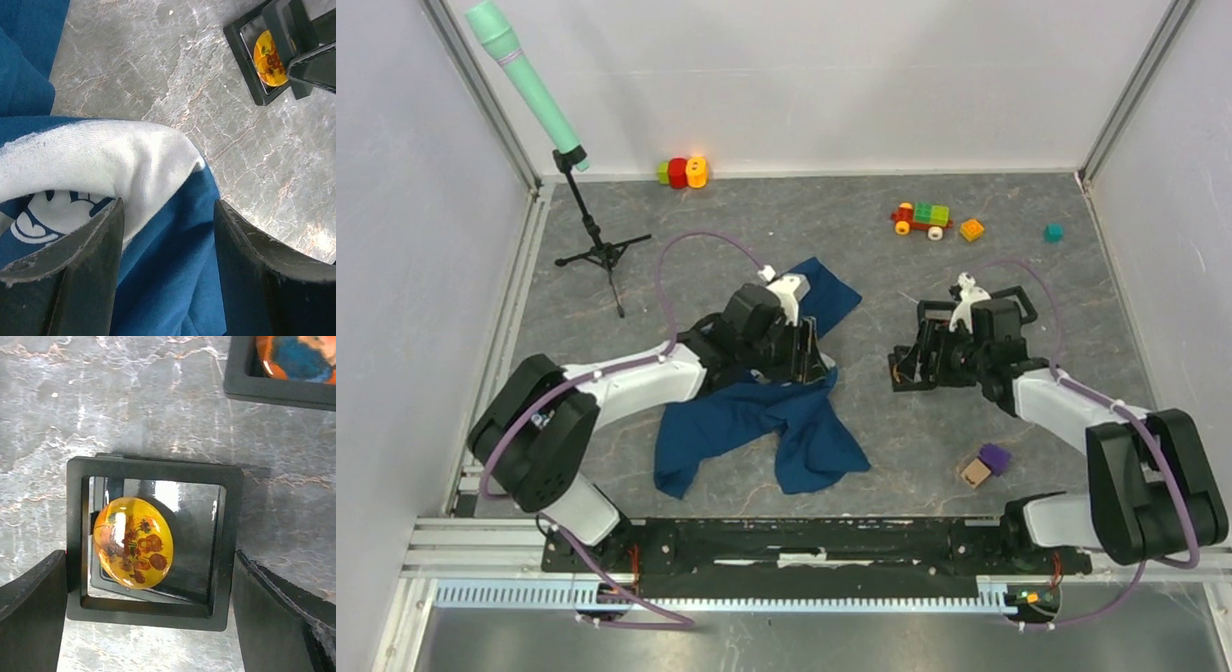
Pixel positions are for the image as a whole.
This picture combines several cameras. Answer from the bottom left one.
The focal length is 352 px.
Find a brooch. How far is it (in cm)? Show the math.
Position in the image: (134, 542)
Endpoints: (114, 499), (153, 587)
Apparent size = √((153 - 114)² + (587 - 499)²) = 96 px
Physical size ≈ 4.5 cm
Distance from the camera = focal length · physical size / apparent size = 352 · 4.5 / 96 = 16.5 cm
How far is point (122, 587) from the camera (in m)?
0.17
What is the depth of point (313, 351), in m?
0.12
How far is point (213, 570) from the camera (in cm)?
15.6
